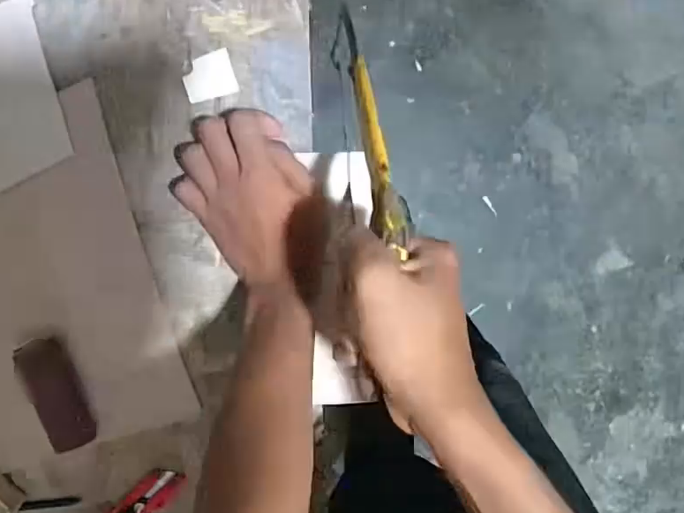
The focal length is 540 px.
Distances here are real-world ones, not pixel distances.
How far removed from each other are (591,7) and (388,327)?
1431 millimetres

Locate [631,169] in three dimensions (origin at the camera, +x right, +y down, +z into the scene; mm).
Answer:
(771, -264, 1307)

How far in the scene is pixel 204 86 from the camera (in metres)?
0.43

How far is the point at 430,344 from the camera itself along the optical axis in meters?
0.26

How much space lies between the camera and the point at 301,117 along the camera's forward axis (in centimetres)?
44.2

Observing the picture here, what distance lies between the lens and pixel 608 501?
1391mm

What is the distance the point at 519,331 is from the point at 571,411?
29.3 centimetres

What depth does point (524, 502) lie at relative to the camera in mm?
231

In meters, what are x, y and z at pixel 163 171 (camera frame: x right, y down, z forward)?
(-0.147, -0.074, 0.432)

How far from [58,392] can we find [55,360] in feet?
0.10

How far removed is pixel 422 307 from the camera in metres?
0.27

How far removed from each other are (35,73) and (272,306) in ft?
0.98

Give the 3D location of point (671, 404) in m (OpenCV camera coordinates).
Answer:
(1.002, 0.402, 1.376)

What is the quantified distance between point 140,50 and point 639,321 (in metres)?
1.42

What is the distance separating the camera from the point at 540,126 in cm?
128.8

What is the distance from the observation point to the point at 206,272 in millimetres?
444

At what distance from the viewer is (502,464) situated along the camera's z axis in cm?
23.9
